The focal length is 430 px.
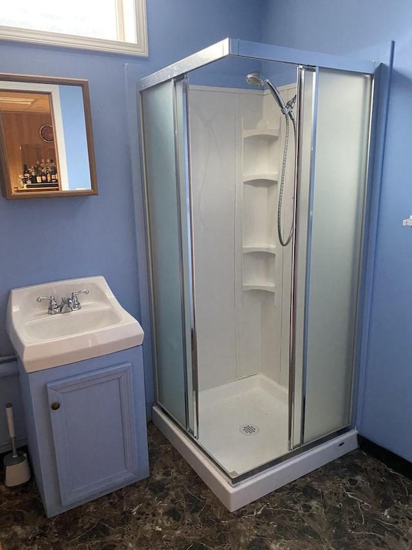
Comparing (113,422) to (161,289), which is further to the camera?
(161,289)

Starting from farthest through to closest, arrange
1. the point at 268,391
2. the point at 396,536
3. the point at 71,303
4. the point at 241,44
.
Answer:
the point at 268,391 > the point at 71,303 > the point at 396,536 > the point at 241,44

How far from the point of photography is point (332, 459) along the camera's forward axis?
226cm

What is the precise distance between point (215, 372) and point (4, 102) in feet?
6.35

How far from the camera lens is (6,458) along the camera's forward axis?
7.09 feet

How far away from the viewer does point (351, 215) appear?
2039 mm

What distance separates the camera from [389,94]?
192 cm

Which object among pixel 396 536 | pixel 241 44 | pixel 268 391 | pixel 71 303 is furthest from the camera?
pixel 268 391

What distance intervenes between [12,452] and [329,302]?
5.79 feet

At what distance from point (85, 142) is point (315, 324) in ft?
4.68

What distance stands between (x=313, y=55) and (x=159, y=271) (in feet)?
4.17

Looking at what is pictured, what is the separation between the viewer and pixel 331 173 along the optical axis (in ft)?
6.32

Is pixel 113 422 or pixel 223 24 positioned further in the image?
pixel 223 24

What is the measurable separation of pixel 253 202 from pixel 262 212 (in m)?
0.09

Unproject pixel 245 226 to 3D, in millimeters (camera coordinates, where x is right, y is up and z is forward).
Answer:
(250, 305, 2707)

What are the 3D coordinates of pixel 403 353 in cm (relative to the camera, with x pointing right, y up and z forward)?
(94, -37, 205)

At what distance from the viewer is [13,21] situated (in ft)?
6.68

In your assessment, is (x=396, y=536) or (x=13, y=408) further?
(x=13, y=408)

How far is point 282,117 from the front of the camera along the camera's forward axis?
96.9 inches

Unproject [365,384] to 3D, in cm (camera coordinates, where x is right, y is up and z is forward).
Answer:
(84, -58, 226)

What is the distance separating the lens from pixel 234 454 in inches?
88.7

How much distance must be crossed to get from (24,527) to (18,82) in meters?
1.96

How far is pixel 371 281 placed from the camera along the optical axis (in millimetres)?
2129
